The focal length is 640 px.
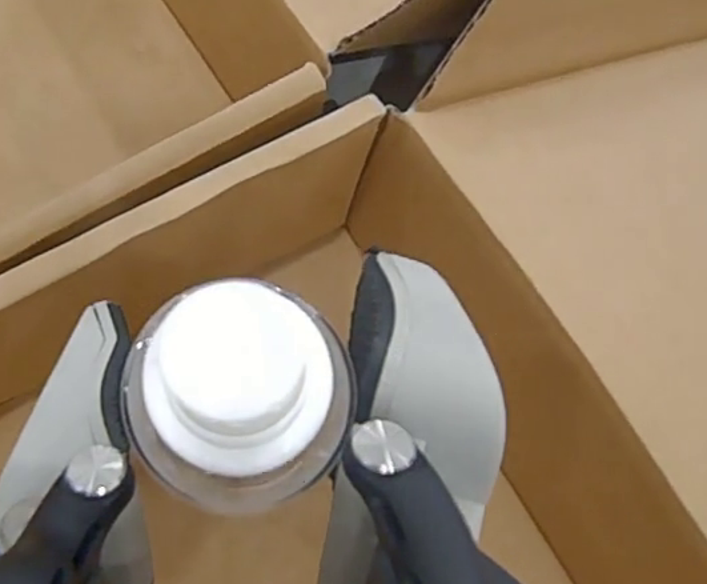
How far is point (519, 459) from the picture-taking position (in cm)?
20.0

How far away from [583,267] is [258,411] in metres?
0.11

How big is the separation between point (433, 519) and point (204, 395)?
37 millimetres

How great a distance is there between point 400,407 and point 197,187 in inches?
3.24

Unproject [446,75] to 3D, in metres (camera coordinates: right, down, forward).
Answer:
(0.023, -0.055, 0.166)

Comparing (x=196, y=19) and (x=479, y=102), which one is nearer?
(x=479, y=102)

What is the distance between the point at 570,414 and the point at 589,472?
0.02 m

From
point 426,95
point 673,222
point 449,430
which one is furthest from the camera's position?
point 673,222

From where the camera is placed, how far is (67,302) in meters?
0.16

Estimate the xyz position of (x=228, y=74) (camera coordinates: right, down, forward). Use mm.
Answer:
(-46, -79, 228)

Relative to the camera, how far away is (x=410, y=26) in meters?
0.17

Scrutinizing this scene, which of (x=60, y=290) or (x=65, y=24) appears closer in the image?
(x=60, y=290)

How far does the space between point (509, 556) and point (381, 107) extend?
0.466ft

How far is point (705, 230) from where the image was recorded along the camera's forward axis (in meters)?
0.20

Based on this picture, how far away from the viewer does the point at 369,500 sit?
0.276 ft

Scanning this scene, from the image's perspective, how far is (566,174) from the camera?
18.4cm

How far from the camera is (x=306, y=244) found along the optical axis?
222 mm

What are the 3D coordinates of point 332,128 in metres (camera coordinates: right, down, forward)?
(-0.006, -0.041, 0.163)

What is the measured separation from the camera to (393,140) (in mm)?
176

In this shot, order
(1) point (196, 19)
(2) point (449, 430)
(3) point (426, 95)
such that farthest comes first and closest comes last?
(1) point (196, 19)
(3) point (426, 95)
(2) point (449, 430)

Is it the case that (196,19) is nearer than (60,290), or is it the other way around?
(60,290)

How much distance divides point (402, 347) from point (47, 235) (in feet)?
0.31

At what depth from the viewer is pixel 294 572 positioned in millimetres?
193
